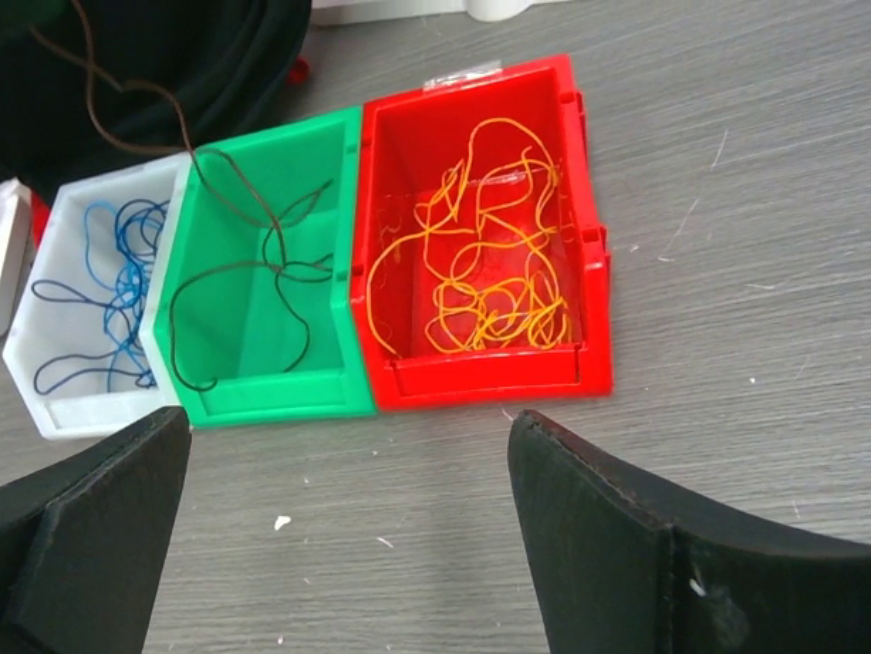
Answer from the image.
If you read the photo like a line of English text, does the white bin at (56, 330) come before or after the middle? before
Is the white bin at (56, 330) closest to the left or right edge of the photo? left
